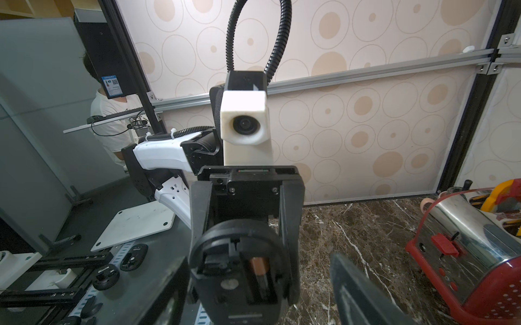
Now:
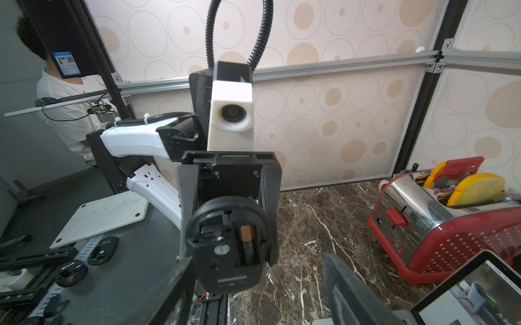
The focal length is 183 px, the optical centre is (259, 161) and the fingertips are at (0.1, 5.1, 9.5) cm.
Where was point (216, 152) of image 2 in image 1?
[233, 166]
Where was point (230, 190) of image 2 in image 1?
[248, 208]
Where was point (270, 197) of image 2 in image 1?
[290, 219]
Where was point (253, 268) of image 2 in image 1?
[268, 306]
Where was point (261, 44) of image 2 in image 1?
[279, 49]
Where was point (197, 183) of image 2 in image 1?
[210, 201]
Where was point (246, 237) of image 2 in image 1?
[259, 270]
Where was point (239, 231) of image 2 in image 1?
[250, 263]
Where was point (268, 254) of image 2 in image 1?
[287, 290]
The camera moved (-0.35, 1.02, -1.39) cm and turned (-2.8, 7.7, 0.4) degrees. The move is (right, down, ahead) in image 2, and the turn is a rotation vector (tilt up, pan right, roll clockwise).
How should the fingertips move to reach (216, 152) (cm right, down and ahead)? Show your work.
Match in image 1: (233, 166)
Lens distortion: small
Corrected for the turn = (233, 166) rotated by (2.8, -7.7, -0.4) degrees = (207, 157)
Parallax in x = 207 - 216 = -9 px, too small to triangulate
Depth by eye ≈ 19.5 cm
Right of the camera = (x - centre x) × depth / focal length = (216 - 259) × 19.5 / 183 = -4.6 cm
Down from the camera = (y - centre y) × depth / focal length = (152 - 161) × 19.5 / 183 = -1.0 cm
From the fingertips = (right, down, depth) - fingertips = (-4.6, -1.0, 19.5) - (0.1, 5.1, 9.5) = (-4.7, -6.1, 10.0) cm
Between the fingers? no
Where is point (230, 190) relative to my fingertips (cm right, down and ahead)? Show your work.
Match in image 1: (248, 208)
Lens distortion: small, but non-square pixels can throw off triangulation
Depth by eye ≈ 19.6 cm
Right of the camera ≈ -3.1 cm
Down from the camera ≈ 2.9 cm
From the fingertips = (right, down, depth) - fingertips = (-3.1, 2.9, 19.6) - (0.1, 5.1, 9.5) = (-3.2, -2.2, 10.1) cm
Between the fingers? no
